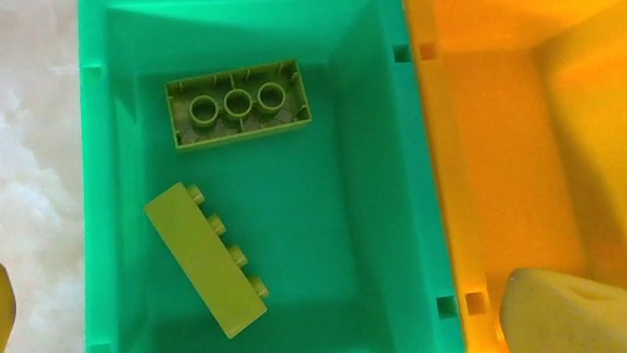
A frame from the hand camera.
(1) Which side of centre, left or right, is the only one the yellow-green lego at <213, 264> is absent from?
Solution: right
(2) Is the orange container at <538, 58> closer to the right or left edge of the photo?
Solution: right
